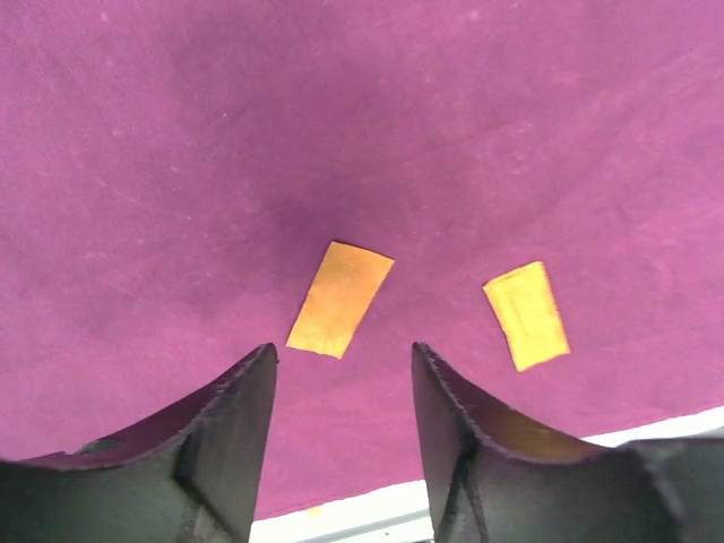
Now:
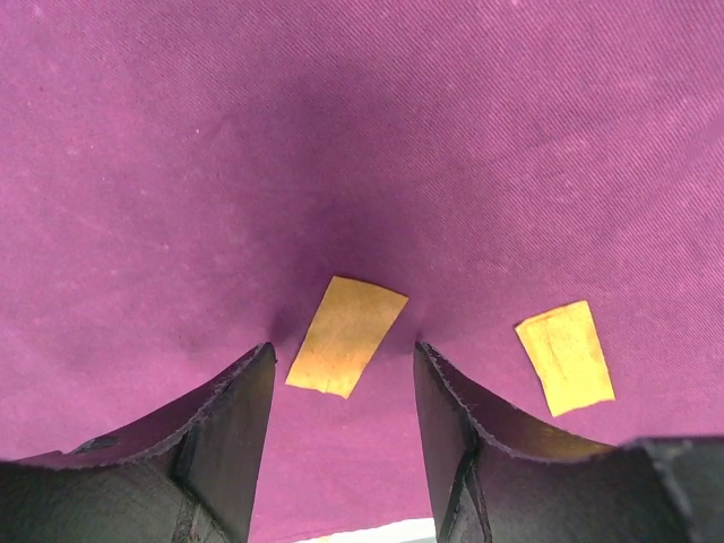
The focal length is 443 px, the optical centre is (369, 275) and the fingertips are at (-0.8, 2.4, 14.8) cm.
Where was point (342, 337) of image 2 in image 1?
[337, 299]
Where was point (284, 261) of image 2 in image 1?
[290, 229]
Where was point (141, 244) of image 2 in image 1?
[168, 215]
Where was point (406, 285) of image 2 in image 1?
[392, 249]
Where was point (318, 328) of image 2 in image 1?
[316, 291]
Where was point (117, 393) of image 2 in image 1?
[131, 360]
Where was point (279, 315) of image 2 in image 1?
[284, 279]
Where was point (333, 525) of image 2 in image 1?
[324, 494]
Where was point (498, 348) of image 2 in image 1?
[470, 307]
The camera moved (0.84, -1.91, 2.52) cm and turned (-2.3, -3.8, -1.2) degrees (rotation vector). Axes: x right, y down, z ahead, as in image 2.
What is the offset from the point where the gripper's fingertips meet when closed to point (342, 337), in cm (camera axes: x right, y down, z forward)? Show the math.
Match in image 1: (337, 299)
Lens distortion: small
With the camera's turn undone = (337, 299) rotated by (2.3, 3.8, 1.2) degrees = (366, 281)
Disparity in y = 281 - 337 = -56 px
Pixels from centre = 281 - 275 = 6 px
Depth = (focal length * move down - pixels from centre * move ahead) / disparity = (443 * (-1.91) - 6 * 2.52) / (-56) = (-846.13 - 15.12) / (-56) = -861.25 / (-56) = 15.4 cm
Right of the camera = (x - centre x) * depth / focal length = (342 - 369) * 15.4 / 443 = -0.9 cm
Down from the camera = (y - centre y) * depth / focal length = (337 - 275) * 15.4 / 443 = 2.2 cm
From the fingertips = (right, down, depth) - fingertips = (-0.9, 2.2, 15.4) - (-0.8, 2.4, 14.8) = (-0.1, -0.2, 0.6) cm
Between the fingers? maybe
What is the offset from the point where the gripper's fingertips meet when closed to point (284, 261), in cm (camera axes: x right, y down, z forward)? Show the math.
Match in image 1: (290, 229)
Lens distortion: small
With the camera's turn undone = (290, 229) rotated by (2.3, 3.8, 1.2) degrees = (321, 210)
Disparity in y = 210 - 261 = -51 px
Pixels from centre = 210 - 275 = -65 px
Depth = (focal length * move down - pixels from centre * move ahead) / disparity = (443 * (-1.91) - (-65) * 2.52) / (-51) = (-846.13 - (-163.8)) / (-51) = -682.33 / (-51) = 13.4 cm
Right of the camera = (x - centre x) * depth / focal length = (284 - 369) * 13.4 / 443 = -2.6 cm
Down from the camera = (y - centre y) * depth / focal length = (261 - 275) * 13.4 / 443 = -0.4 cm
From the fingertips = (right, down, depth) - fingertips = (-2.6, -0.4, 13.4) - (-0.8, 2.4, 14.8) = (-1.8, -2.8, -1.4) cm
Between the fingers? no
